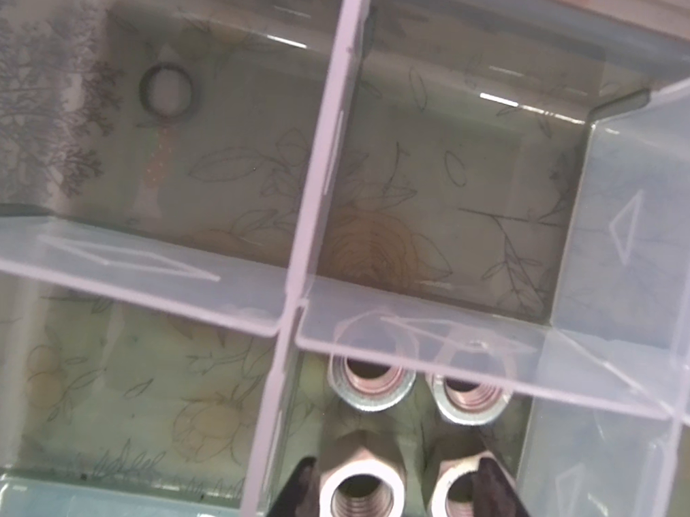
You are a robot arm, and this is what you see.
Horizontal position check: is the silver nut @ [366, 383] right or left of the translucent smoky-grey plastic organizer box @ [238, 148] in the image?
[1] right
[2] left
1
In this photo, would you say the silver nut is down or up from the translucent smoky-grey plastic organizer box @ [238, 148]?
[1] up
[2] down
2
